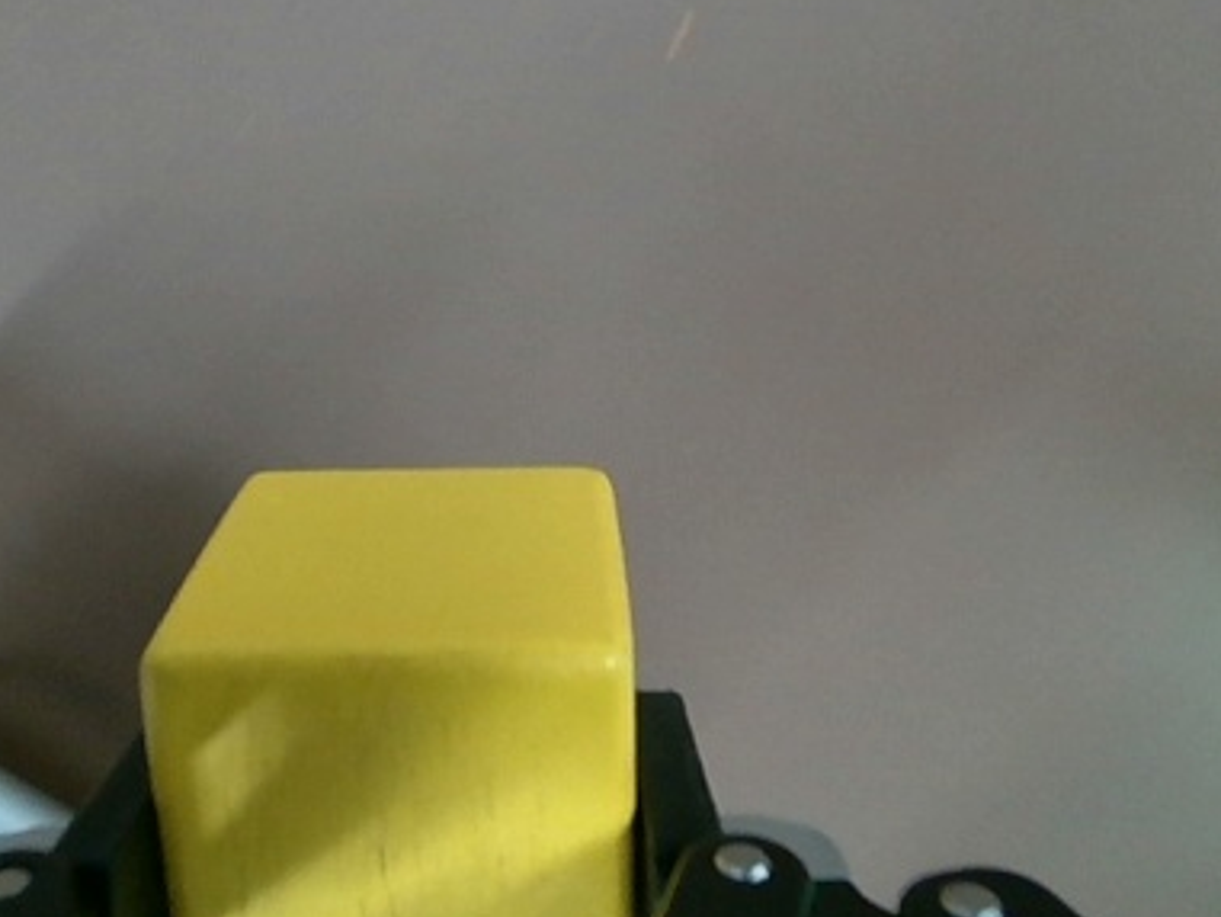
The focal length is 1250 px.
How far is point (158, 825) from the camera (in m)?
0.13
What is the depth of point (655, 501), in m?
0.53
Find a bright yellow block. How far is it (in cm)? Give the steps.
Pixel: (386, 665)
Endpoints: (153, 768), (634, 760)
Size in pixels = √((634 - 153)² + (768 - 760)²) = 481 px
Physical size ≈ 4.7 cm
Distance from the camera = focal length · physical size / size in pixels = 1250 · 4.7 / 481 = 12.2 cm
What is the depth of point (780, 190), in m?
0.50
